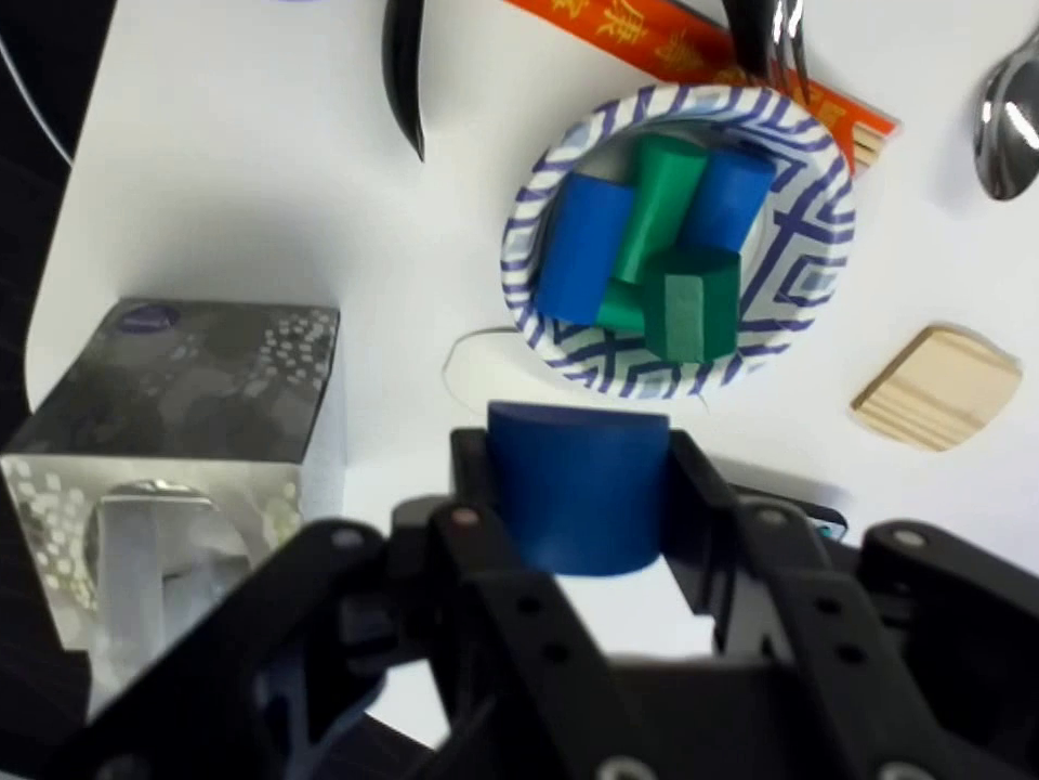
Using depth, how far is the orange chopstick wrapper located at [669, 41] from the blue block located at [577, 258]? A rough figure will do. distance from the orange chopstick wrapper located at [669, 41] to the blue block located at [577, 258] is roughly 9 centimetres
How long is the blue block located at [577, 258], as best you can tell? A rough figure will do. In real life, the blue block located at [577, 258] is about 6 centimetres long.
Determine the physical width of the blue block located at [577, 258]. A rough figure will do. To fit around the blue block located at [577, 258], the fingers should spread 3 centimetres.
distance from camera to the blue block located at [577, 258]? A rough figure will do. The camera sees the blue block located at [577, 258] at a depth of 34 centimetres.
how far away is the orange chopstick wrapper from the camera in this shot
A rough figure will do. The camera is separated from the orange chopstick wrapper by 33 centimetres.
